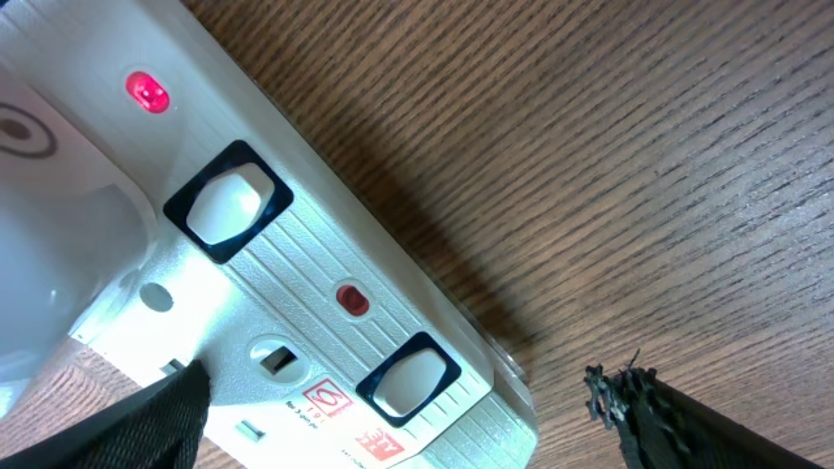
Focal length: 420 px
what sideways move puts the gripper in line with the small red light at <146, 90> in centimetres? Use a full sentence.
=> The lateral offset of the small red light at <146, 90> from the gripper fingertips is 4.7 centimetres left.
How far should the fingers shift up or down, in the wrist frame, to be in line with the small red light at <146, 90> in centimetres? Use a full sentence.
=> The gripper-frame vertical offset from the gripper line to the small red light at <146, 90> comes out to 6.3 centimetres up.
